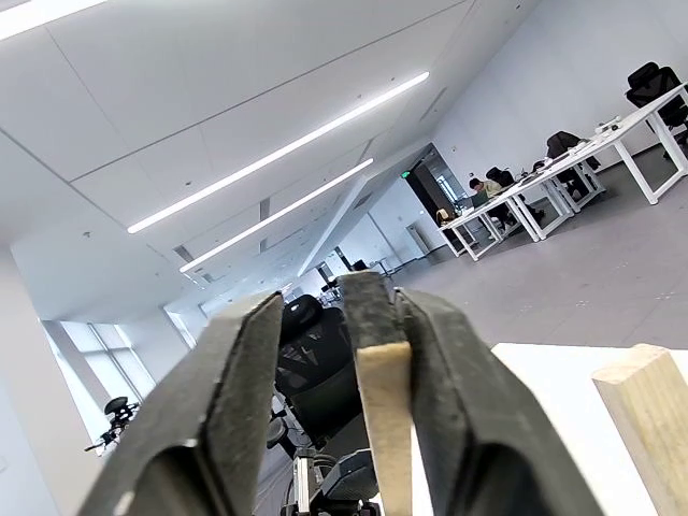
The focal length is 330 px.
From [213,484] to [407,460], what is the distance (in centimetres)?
5.9

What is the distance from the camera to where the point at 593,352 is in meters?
0.559

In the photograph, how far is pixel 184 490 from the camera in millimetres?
61

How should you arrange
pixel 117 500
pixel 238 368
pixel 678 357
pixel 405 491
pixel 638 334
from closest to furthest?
pixel 117 500, pixel 238 368, pixel 405 491, pixel 678 357, pixel 638 334

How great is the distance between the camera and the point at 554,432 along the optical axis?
2.09 inches

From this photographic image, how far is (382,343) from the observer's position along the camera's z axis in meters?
0.076

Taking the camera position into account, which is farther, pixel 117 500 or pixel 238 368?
pixel 238 368

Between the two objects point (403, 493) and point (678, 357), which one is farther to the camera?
point (678, 357)

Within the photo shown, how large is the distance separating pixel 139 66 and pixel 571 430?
100.72 inches

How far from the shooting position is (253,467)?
7.9 centimetres

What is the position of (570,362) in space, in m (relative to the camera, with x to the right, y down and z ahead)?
(0.401, 0.147, 0.572)

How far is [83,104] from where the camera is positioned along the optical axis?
1.917m

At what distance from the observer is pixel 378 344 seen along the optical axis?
75mm

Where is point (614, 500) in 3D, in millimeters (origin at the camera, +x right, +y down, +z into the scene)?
(288, 233, 337)

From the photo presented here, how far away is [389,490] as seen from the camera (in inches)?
4.33

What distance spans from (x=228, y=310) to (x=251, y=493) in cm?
4.3

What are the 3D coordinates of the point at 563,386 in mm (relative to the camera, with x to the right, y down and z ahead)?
(362, 175, 531)

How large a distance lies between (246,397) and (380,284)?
47 mm

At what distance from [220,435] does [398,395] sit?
4.2cm

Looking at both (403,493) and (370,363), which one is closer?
(370,363)

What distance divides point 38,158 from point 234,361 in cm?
282.0

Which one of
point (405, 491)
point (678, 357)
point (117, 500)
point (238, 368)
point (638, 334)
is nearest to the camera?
point (117, 500)

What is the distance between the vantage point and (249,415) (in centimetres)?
7.6
